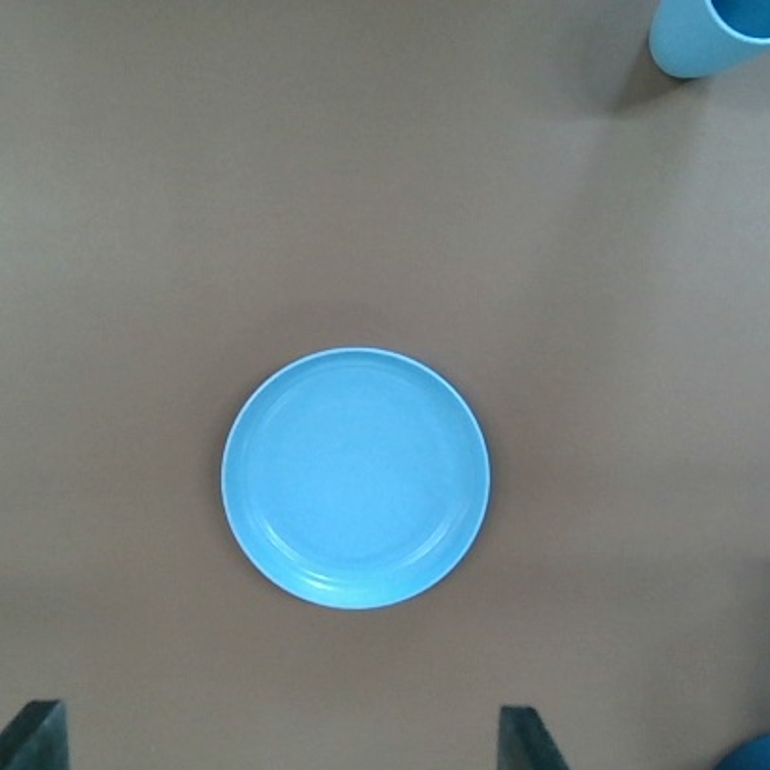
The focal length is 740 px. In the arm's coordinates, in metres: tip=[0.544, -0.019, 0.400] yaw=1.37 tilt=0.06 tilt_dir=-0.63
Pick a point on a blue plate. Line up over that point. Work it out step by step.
Blue plate: pixel (356, 455)
Where the gripper would land: (330, 448)
Error right in the image: about 0.019 m
Error up in the image: about -0.005 m
Image right, in the arm's axes = (cos(yaw), sin(yaw)) = (cos(1.37), sin(1.37)) = (0.199, 0.980)
Image up, in the arm's axes = (-sin(yaw), cos(yaw)) = (-0.980, 0.199)
Move = error right * image right + error up * image up = 0.019 * (0.199, 0.980) + (-0.005) * (-0.980, 0.199) = (0.009, 0.018) m
New position = tip + move = (0.544, -0.019) + (0.009, 0.018) = (0.553, -0.001) m
Distance to move = sqrt(0.009^2 + 0.018^2) = 0.02012 m
Lined up already (within 0.02 m)? 0.02012 >= 0.02, so no
